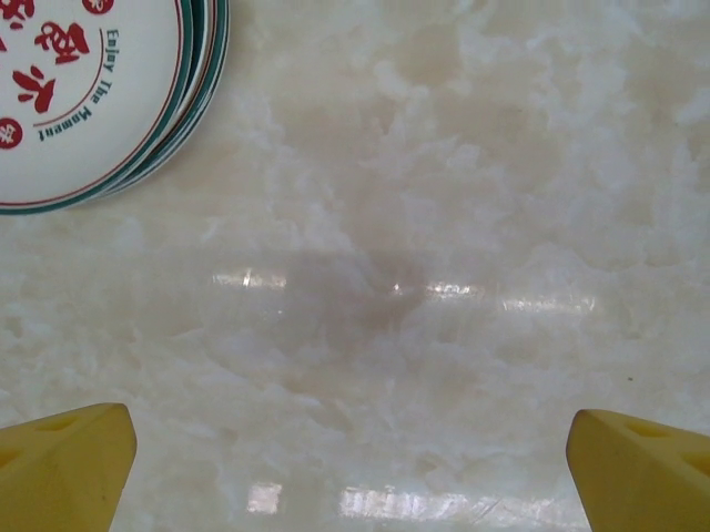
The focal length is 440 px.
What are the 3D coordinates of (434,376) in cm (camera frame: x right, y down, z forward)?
(5.2, 6.3, 26.0)

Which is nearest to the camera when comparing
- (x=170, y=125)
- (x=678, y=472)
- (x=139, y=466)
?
(x=678, y=472)

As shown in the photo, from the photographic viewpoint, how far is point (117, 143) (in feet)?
0.729

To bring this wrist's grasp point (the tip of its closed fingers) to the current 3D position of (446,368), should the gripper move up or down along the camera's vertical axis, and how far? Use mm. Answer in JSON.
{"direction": "down", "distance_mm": 25}

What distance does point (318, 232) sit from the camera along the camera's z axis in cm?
25.6

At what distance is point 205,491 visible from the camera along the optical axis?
268 mm

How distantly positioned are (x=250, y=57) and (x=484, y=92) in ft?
0.445

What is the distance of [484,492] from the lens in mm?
264

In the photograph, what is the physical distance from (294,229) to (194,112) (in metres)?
0.082

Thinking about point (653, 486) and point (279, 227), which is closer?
point (653, 486)

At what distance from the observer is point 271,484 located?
0.267m

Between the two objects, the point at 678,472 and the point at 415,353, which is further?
the point at 415,353

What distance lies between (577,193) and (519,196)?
3.3 cm

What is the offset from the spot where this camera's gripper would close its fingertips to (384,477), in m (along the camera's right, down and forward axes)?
(0.022, 0.092, 0.171)

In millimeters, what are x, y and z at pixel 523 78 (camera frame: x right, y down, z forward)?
(100, -109, 247)

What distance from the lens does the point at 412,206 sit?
9.97 inches

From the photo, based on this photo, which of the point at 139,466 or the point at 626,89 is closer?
the point at 626,89

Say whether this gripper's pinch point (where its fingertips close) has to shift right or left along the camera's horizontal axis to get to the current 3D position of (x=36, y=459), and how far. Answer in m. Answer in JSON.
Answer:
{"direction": "left", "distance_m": 0.050}

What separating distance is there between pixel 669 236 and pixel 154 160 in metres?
0.291

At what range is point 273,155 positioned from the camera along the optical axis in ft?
0.831

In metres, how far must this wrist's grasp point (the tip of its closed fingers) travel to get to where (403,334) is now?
0.168

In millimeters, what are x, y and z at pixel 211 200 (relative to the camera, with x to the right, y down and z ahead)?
(-80, -41, 256)

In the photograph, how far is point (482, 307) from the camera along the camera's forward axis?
256 mm

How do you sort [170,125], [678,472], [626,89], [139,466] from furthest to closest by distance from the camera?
[139,466] → [626,89] → [170,125] → [678,472]

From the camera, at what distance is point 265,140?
25.3cm

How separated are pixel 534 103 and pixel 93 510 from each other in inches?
10.49

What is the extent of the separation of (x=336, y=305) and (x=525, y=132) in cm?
14.7
